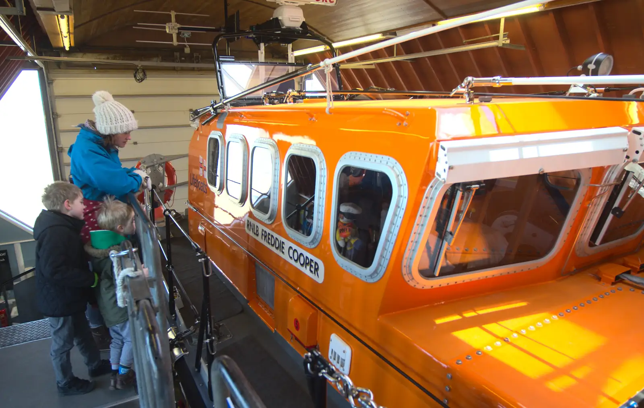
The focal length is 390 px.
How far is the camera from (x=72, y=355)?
3082 mm

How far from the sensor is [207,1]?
21.6 feet

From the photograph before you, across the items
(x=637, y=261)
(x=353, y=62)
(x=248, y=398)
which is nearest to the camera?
(x=248, y=398)

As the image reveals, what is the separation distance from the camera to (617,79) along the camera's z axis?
1.59 m

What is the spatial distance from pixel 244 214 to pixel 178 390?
1.52 m

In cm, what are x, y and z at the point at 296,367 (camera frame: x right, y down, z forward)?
(-20, 127, 301)

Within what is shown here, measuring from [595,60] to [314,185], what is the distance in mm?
2088

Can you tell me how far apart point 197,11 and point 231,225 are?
5.44 m

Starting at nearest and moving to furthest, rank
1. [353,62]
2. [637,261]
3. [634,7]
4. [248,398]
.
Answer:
[248,398] < [637,261] < [634,7] < [353,62]

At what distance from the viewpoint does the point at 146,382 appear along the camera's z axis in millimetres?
1390

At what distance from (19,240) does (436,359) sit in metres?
9.18

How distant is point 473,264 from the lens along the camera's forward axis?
2.25 m

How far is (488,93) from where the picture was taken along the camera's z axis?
2.25m

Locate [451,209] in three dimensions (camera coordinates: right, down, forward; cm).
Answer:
(64, 3, 191)

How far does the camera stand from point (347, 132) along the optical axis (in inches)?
89.6

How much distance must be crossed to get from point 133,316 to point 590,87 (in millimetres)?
3344

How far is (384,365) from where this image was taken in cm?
206

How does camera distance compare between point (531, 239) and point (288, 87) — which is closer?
point (531, 239)

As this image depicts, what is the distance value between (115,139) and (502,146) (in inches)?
101

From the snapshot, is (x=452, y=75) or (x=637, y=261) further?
(x=452, y=75)

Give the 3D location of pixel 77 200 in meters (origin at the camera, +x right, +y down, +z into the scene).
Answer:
(-1.57, -0.02, 2.49)

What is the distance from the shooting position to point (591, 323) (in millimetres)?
2006
